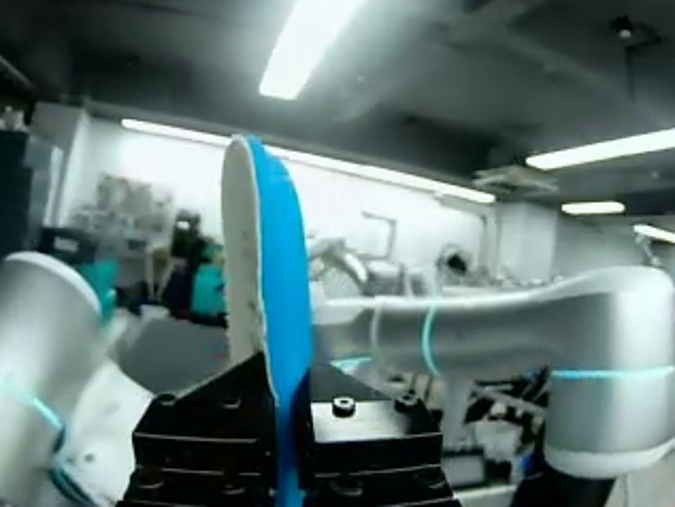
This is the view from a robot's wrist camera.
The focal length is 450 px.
Question: For this image, determine the depth of the spot at pixel (509, 491). Tell me briefly.
Answer: Looks like 1.80 m.

Question: what depth is the spot at pixel (544, 177) at
Tell me briefly.
Answer: 4.94 m.

Question: Depth of the spot at pixel (541, 145) from the viewer? Tell me briefly.
Answer: Around 4.28 m.

Question: How far back from the lens is the spot at pixel (120, 145)? Tell me briefly.
Answer: About 4.53 m from the camera.

